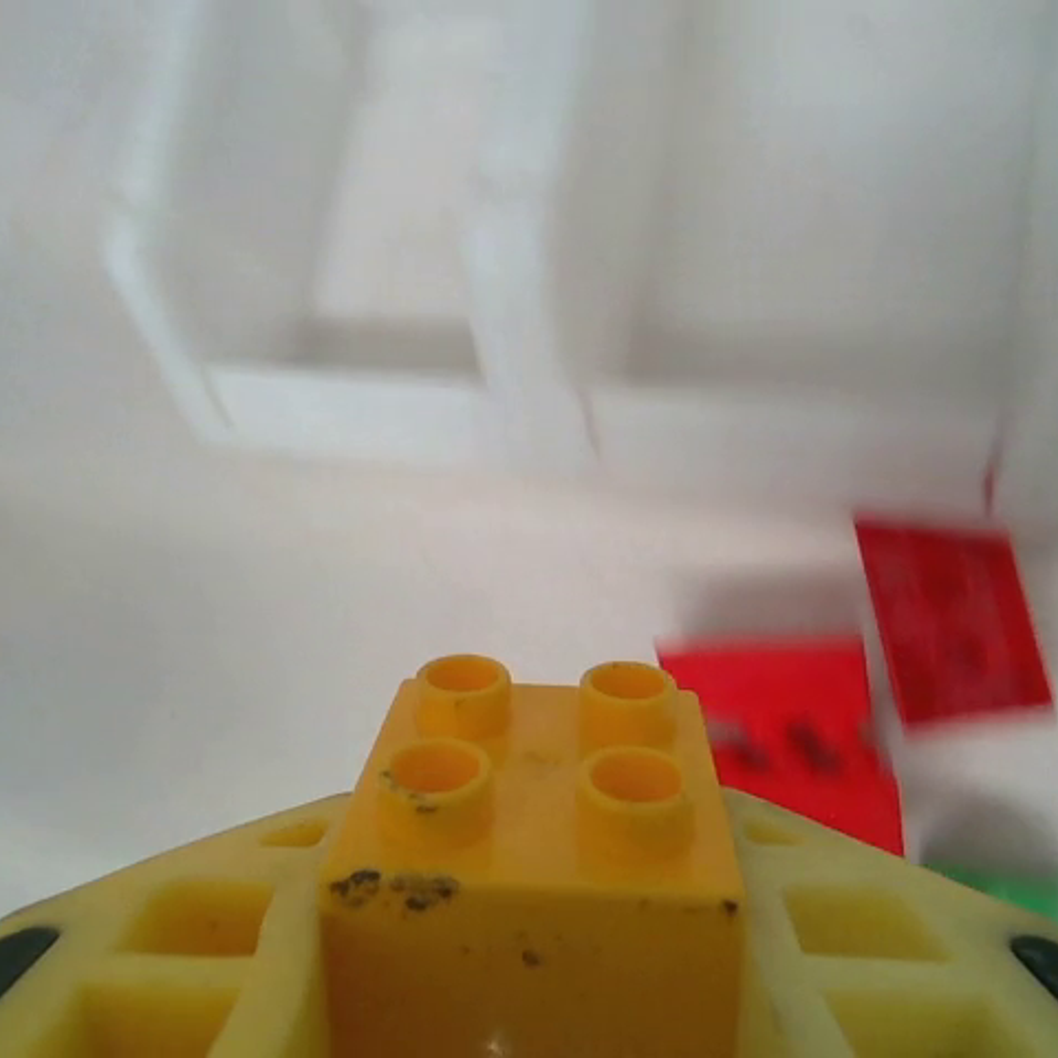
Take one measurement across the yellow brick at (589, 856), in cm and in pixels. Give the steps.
True size ~ 3.1 cm
Opposite edges: (327, 856), (735, 856)
Apparent size = 735 - 327 = 408 px
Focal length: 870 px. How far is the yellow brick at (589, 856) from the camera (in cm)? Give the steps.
Depth = focal length * true size / apparent size = 870 * 3.1 / 408 = 6.6 cm
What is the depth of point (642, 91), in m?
0.230
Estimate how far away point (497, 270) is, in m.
0.193
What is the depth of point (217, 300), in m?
0.256
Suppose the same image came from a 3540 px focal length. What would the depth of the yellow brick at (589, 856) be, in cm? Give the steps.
Depth = focal length * true size / apparent size = 3540 * 3.1 / 408 = 26.9 cm
